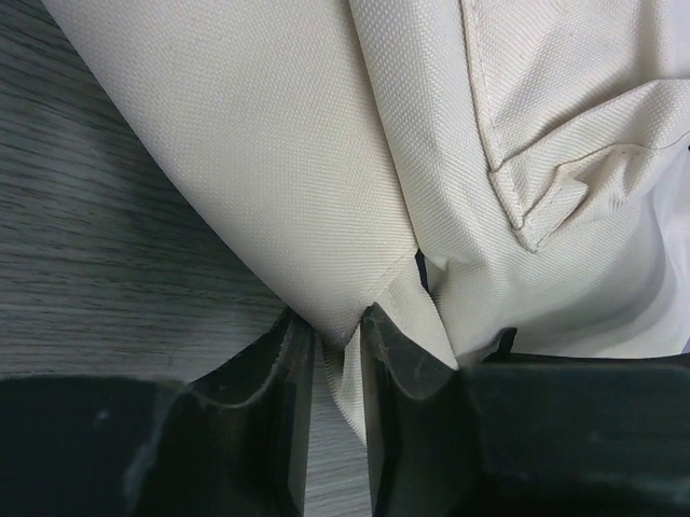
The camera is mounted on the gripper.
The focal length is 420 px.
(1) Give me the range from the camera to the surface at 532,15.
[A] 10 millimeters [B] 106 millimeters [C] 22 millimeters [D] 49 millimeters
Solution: B
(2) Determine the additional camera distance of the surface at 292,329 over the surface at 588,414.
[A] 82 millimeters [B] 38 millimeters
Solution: A
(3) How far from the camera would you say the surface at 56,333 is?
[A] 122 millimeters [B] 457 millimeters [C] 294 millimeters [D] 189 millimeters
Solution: A
